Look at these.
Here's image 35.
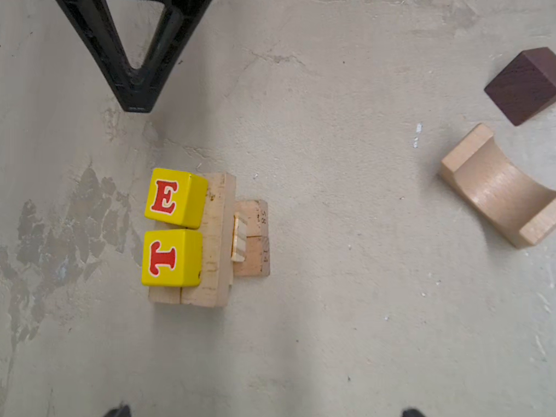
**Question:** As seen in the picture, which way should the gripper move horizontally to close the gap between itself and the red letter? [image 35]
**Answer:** Left.

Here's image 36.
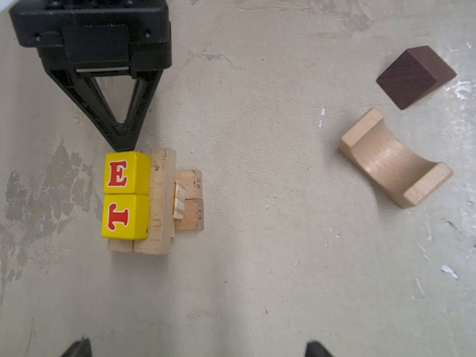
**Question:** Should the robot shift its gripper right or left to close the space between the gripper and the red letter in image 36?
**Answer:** Left.

